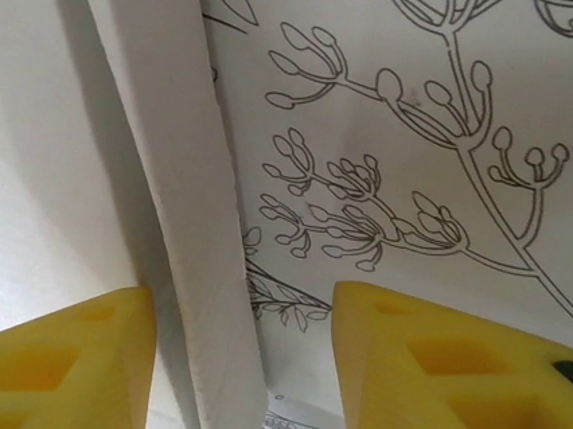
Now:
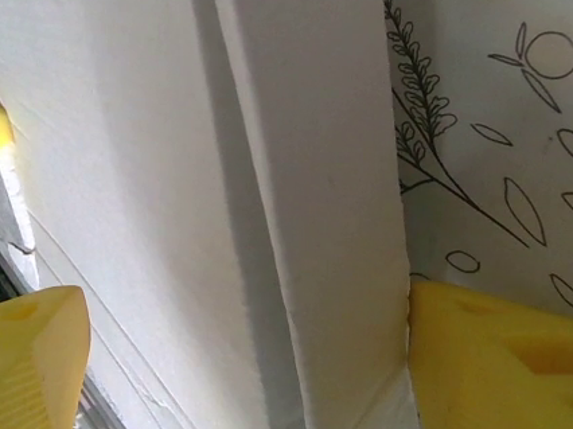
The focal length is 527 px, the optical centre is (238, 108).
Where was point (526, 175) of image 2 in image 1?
out of view
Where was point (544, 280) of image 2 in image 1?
[265, 60]
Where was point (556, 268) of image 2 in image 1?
[270, 43]
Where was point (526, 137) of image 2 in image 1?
out of view
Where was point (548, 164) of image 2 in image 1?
out of view
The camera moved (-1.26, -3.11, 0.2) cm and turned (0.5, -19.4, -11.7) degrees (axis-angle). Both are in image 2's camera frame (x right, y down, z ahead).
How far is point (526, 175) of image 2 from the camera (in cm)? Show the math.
In image 1: out of view, so can't triangulate
Depth ~ 8.1 cm
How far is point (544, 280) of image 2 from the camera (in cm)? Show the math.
In image 1: (265, 60)
Lens distortion: small
Corrected for the turn = (265, 60) rotated by (-0.5, 19.4, 11.7) degrees = (463, 87)
Shift in y = 87 - 280 = -193 px
Pixels from centre = 87 - 108 = -21 px
Depth = (focal length * move down - pixels from centre * move ahead) / shift = (527 * (-3.11) - (-21) * 0.2) / (-193) = (-1638.97 - (-4.2)) / (-193) = -1634.77 / (-193) = 8.5 cm
